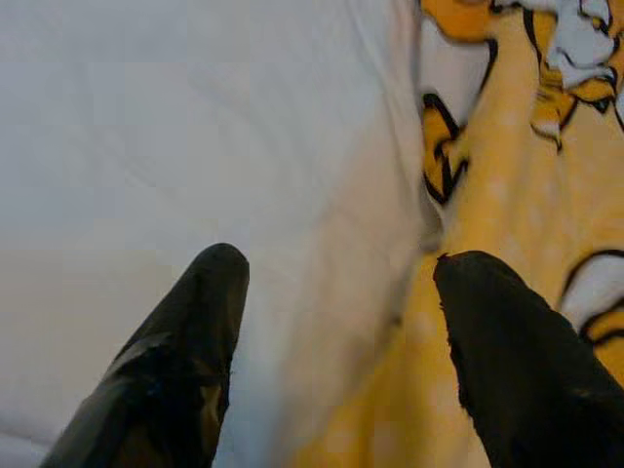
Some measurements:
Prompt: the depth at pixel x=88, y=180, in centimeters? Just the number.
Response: 15.8

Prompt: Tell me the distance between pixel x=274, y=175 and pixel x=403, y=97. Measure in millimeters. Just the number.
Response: 105

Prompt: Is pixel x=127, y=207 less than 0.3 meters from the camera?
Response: Yep.

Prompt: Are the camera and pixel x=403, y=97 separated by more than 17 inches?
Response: Nope.

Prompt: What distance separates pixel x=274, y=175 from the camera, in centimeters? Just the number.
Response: 18.9

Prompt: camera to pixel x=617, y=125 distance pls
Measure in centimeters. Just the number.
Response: 29.7

